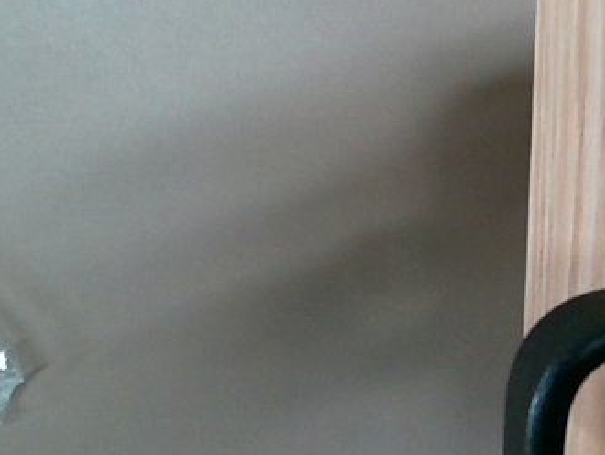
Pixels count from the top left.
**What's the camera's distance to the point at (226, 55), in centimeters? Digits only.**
33.3

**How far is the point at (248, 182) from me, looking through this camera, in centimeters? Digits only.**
34.9

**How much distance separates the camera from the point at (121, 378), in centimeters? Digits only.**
37.1

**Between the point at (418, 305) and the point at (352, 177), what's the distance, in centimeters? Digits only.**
7.9

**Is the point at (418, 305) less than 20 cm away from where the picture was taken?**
no

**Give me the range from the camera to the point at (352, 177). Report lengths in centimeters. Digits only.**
35.2

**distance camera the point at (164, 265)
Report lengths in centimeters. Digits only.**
35.7

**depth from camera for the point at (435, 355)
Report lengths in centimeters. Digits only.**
38.4

